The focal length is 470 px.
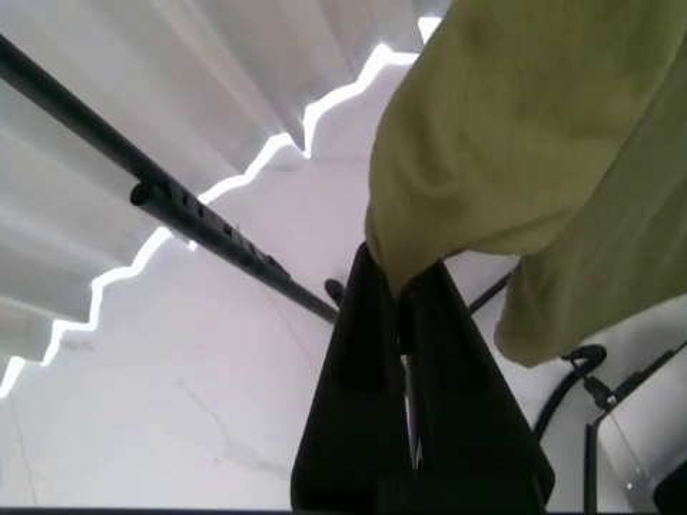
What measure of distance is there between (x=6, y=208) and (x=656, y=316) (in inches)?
54.51

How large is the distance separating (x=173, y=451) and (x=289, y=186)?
737mm

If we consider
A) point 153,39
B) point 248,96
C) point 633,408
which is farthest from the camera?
point 248,96

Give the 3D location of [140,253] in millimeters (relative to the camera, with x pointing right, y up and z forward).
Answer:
(-587, 11, 1350)

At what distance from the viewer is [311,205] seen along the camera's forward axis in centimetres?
124.5

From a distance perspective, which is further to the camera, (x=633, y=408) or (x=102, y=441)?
(x=102, y=441)

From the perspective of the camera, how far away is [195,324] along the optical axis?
1.232 meters

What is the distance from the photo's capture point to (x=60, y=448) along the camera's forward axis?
123.1 cm

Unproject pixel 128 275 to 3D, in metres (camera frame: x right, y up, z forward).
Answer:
(-0.629, -0.052, 1.359)

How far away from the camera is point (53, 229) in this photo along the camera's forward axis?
1143mm

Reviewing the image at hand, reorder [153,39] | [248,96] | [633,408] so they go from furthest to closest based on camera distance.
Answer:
1. [248,96]
2. [153,39]
3. [633,408]

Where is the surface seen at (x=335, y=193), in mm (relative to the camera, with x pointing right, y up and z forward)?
(-21, 169, 1232)

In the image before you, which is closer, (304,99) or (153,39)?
(153,39)

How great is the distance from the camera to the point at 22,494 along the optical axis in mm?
1221

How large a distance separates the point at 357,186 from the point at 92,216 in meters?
0.677

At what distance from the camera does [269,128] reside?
127.4cm

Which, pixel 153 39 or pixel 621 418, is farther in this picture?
pixel 153 39

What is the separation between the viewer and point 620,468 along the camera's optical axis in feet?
2.040

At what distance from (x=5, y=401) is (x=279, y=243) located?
0.933 meters

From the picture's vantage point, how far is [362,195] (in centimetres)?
120.3

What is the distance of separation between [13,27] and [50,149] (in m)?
0.243

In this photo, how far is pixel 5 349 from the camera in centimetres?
122.7

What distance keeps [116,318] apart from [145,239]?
0.238m
